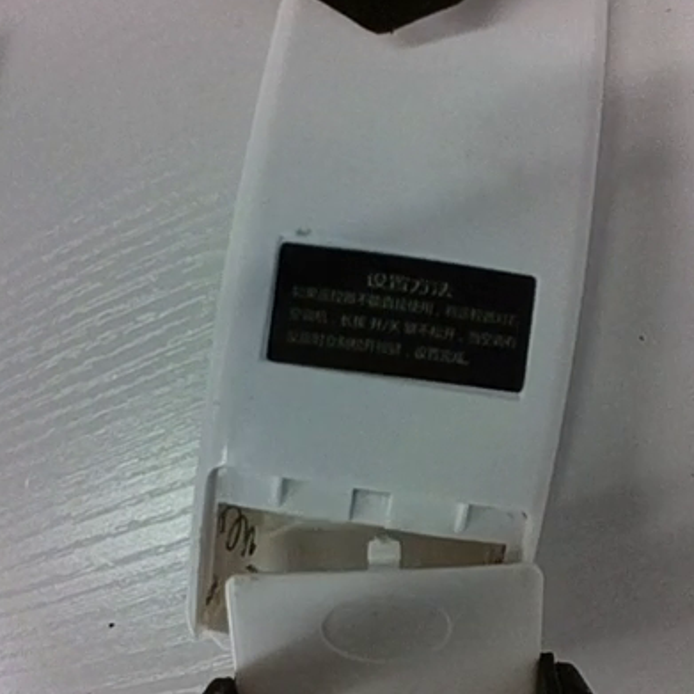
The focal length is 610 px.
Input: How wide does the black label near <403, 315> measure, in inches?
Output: About 0.7in
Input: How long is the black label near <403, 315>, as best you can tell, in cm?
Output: About 3.7cm
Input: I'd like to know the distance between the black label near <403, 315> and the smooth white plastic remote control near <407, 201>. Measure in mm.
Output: About 17mm
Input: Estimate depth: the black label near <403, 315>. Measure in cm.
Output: About 8.6cm
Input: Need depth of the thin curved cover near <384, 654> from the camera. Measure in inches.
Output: About 3.5in
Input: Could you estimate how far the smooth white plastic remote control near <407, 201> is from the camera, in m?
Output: About 0.085m
